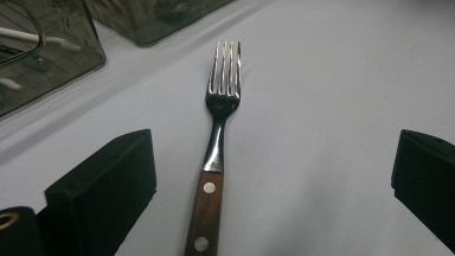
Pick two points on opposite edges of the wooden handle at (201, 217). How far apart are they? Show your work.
Physical size ≈ 1.4 cm
Edges: (191, 217), (220, 219)
Size in pixels = √((220 - 191)² + (219 - 217)²) = 29 px
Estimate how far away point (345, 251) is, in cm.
12.6
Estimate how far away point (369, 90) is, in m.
0.208
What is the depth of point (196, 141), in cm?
15.9
